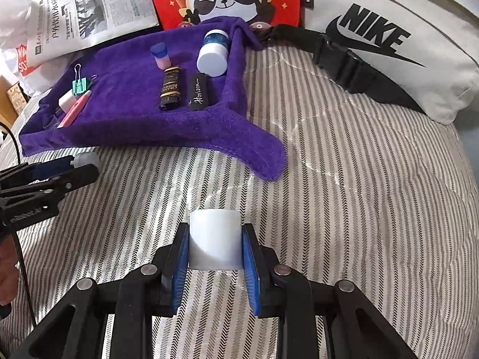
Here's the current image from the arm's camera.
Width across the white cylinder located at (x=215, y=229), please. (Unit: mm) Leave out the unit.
27
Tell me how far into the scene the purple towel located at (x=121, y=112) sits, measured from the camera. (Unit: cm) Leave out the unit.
23.8
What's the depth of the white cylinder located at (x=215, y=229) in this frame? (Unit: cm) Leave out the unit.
10.4
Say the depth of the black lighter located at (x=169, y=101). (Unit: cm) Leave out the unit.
21.3
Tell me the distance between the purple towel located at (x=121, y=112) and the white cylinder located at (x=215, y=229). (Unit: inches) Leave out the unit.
8.1
